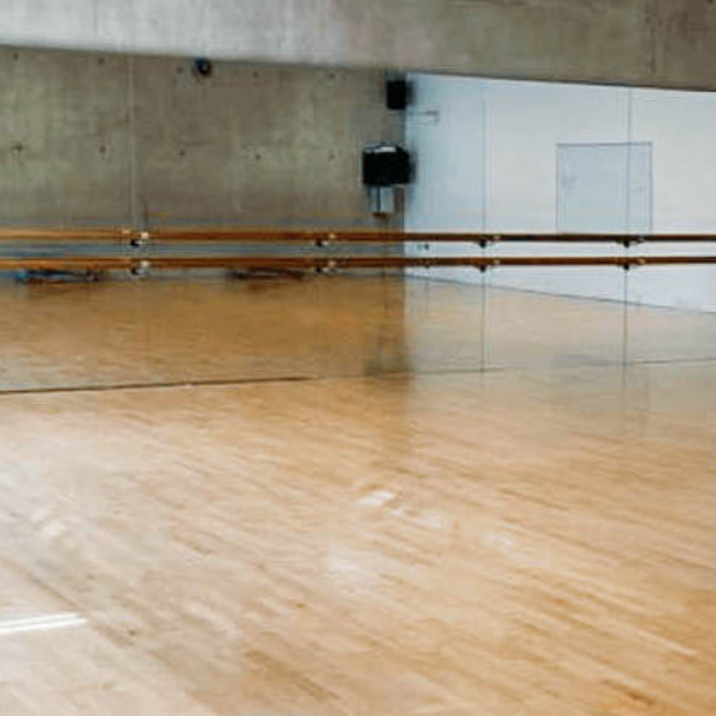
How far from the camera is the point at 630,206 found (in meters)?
15.7

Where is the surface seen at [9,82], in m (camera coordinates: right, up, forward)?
(-2.62, 2.06, 12.45)

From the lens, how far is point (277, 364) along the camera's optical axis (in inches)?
515

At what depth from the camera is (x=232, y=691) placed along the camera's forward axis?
5.00m

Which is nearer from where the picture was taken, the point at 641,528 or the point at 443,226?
the point at 641,528

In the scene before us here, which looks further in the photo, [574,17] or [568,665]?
[574,17]

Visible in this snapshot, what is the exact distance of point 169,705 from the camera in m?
4.88

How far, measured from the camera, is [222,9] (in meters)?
12.3

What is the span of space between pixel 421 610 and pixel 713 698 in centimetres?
135

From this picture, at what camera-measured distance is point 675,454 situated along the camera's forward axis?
9668 millimetres

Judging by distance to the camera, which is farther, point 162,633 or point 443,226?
point 443,226

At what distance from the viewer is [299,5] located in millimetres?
12658

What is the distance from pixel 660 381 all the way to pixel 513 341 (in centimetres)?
159

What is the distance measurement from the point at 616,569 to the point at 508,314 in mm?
8238

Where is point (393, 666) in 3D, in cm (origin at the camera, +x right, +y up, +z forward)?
(12, -102, 526)

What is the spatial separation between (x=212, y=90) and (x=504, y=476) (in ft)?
17.3

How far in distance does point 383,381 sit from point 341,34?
2.75m

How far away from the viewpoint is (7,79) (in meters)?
12.4

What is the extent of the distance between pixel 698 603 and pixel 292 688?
185cm

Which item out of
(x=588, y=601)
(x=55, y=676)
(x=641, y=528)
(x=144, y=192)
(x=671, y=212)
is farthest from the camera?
(x=671, y=212)

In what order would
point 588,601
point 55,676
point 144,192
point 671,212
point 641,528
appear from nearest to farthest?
point 55,676 → point 588,601 → point 641,528 → point 144,192 → point 671,212

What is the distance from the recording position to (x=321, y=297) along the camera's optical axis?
45.5 ft

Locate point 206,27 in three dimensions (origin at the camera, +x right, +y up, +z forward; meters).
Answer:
(-1.12, 2.45, 12.27)
